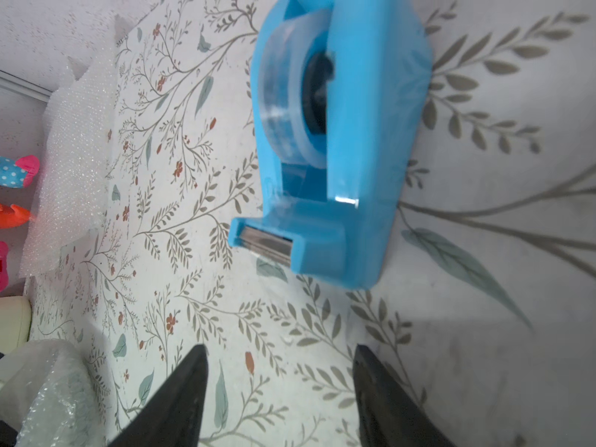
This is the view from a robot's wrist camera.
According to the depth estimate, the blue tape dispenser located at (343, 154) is 8.0 cm from the camera.
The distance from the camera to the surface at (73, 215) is 36.7 cm.
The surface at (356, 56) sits 7.0 cm from the camera.
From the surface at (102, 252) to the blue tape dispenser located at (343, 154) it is 33.8 cm.
